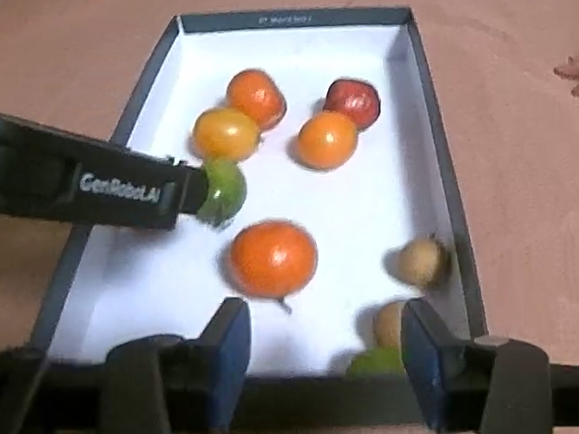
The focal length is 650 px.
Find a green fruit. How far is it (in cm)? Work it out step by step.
Location: (226, 192)
Endpoints: (217, 227), (228, 160)
Apparent size = √((228 − 217)² + (227 − 160)²) = 68 px
True size ≈ 3.5 cm
Distance = focal length × true size ÷ apparent size = 650 × 3.5 ÷ 68 = 33.5 cm
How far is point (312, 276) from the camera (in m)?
0.281
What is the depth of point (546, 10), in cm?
56.0
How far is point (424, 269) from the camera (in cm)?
28.4
